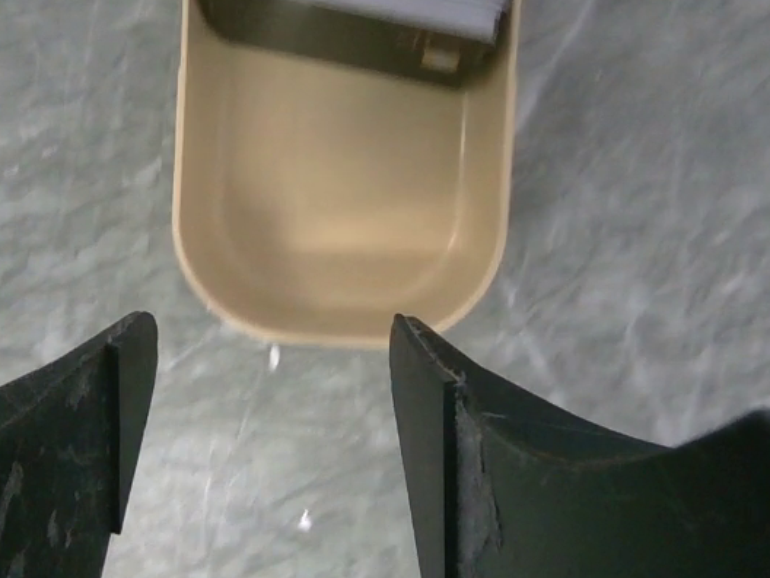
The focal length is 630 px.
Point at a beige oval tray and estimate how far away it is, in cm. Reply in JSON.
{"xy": [341, 178], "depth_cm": 23.2}
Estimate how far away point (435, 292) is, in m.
0.226
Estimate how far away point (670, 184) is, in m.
0.228
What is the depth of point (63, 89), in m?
0.238
